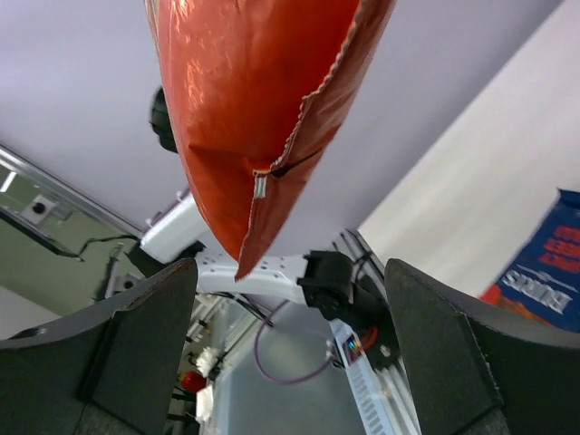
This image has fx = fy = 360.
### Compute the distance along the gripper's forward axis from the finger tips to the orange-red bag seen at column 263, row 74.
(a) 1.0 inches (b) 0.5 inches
a

